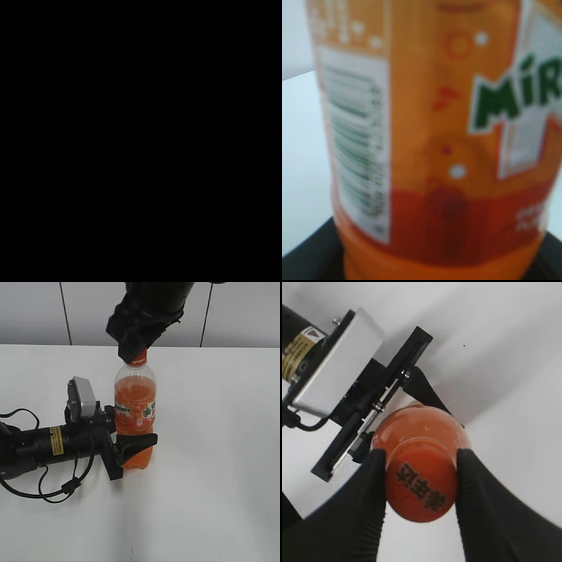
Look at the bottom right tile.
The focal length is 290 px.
- whats the distance to the cap at (422, 486) from the gripper fingers
Report lengths in centimetres. Answer in JSON.
- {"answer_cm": 1.4}
